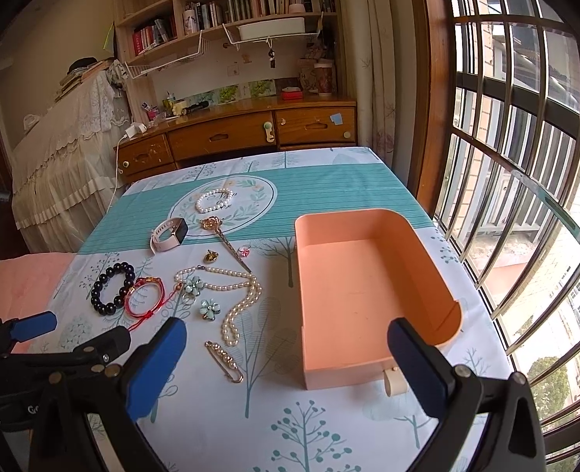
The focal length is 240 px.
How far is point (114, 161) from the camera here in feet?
3.37

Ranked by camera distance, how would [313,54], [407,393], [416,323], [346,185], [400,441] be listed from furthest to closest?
1. [313,54]
2. [346,185]
3. [416,323]
4. [407,393]
5. [400,441]

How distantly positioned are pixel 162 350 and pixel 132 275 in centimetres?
25.9

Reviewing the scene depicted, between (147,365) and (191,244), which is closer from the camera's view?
(147,365)

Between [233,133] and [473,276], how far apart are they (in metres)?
1.06

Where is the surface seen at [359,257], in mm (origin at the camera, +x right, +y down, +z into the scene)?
(82, 24, 271)

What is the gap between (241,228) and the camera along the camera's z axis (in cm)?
34.4

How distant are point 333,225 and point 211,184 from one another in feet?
1.02

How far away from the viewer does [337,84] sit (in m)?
1.08

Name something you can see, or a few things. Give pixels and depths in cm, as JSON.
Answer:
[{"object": "empty peach box", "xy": [368, 293], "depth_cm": 23.0}, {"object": "pearl pin", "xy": [224, 356], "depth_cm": 19.1}]

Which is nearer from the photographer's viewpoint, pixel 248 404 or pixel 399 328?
pixel 399 328

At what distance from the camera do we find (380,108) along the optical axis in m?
0.82

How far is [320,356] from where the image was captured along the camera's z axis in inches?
7.27

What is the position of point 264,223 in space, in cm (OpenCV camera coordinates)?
(-3.8, -1.8, 34.6)

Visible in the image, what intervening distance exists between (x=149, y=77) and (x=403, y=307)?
174.4cm

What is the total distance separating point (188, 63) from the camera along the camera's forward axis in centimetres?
111.2

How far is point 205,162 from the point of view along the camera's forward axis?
1.04 m

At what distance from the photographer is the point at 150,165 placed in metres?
1.00
